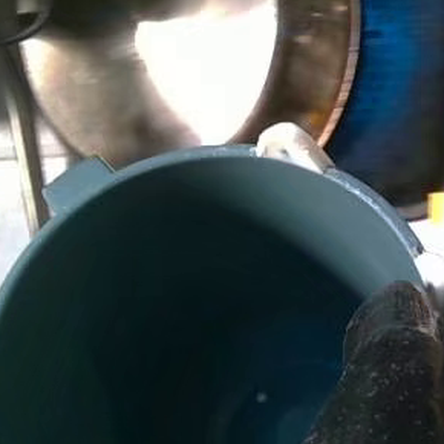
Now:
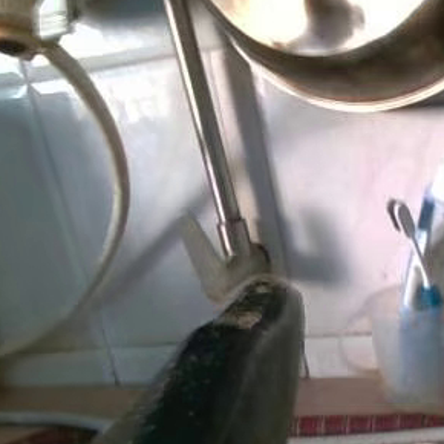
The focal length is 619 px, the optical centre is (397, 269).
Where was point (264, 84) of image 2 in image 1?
hidden
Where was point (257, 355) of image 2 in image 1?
on the gripper
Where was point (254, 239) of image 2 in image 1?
hidden
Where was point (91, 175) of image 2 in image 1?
out of view
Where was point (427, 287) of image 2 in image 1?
hidden
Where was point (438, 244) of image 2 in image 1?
hidden
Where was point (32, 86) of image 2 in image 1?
out of view
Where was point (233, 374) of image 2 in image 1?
on the gripper
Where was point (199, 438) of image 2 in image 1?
on the gripper
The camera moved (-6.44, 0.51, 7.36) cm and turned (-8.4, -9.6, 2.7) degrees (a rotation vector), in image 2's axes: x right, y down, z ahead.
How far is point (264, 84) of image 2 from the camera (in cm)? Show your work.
Same point in image 1: hidden, so can't triangulate
Depth by eye ~ 46.4 cm
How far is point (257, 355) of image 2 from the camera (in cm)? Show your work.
Same point in image 1: it moves with the camera, so can't triangulate
Depth by eye ~ 7.4 cm
